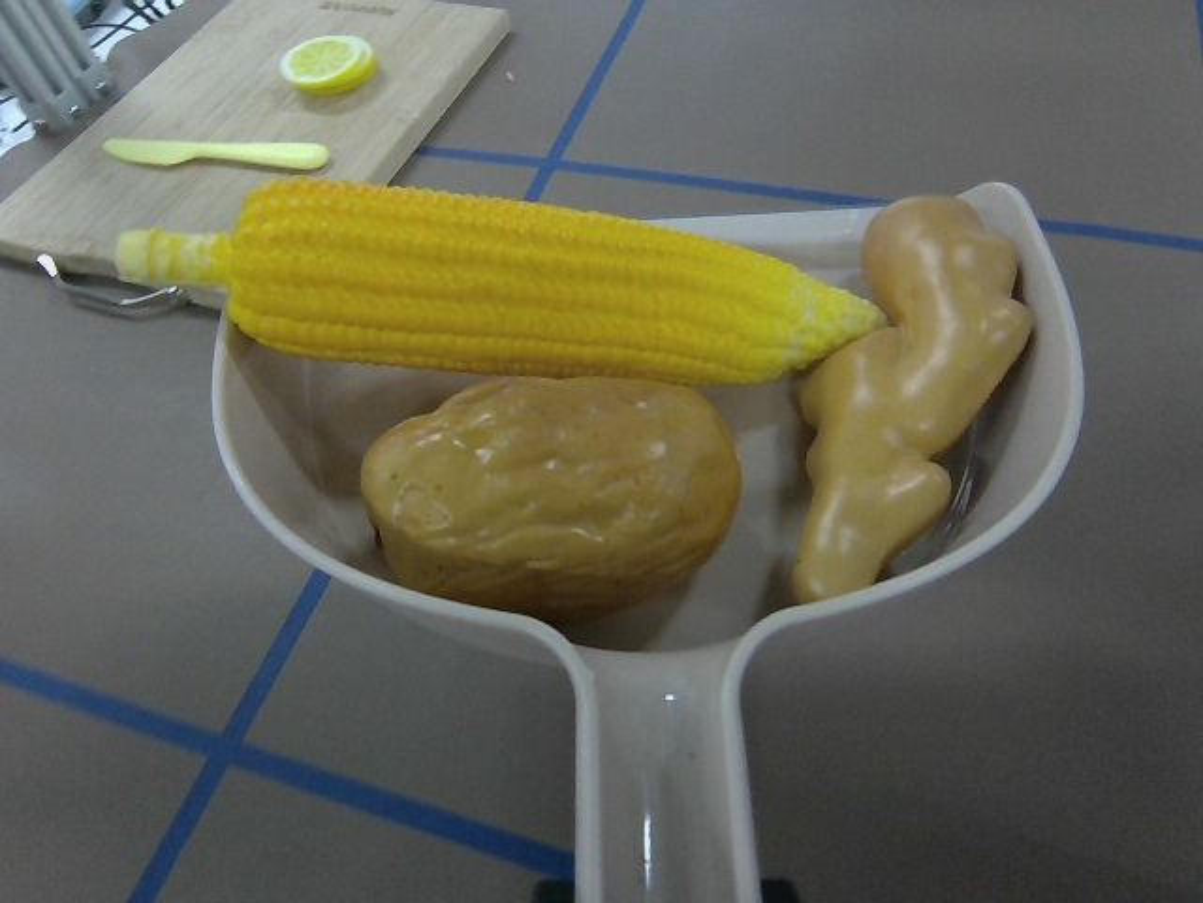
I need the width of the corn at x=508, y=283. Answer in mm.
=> My estimate is 43 mm.
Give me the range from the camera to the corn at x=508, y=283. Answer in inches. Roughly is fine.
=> 8 in from the camera.
